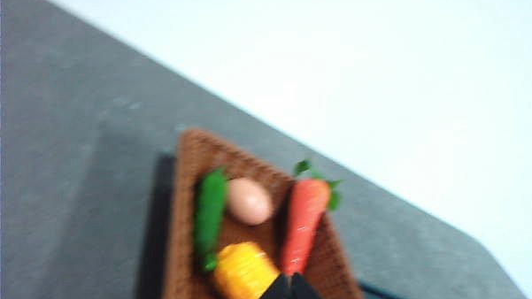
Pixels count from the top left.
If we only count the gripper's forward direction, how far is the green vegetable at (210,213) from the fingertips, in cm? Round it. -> The green vegetable at (210,213): 25 centimeters.
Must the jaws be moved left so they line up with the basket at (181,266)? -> yes
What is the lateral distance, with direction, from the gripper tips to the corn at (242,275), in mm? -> For the corn at (242,275): 39 millimeters left.
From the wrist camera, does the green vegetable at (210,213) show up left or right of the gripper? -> Left, as far as I can tell.
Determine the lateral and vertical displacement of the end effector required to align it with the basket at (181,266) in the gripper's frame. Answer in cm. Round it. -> Move the gripper 7 centimeters left and 7 centimeters down.
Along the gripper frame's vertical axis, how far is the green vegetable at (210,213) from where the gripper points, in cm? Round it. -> Move the gripper 9 centimeters down.
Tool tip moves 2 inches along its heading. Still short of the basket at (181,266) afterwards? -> yes
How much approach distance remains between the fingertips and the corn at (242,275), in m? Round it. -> 0.17 meters forward.
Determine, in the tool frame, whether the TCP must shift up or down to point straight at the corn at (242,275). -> To aim directly at the corn at (242,275), the end effector must shift, in its own frame, down.
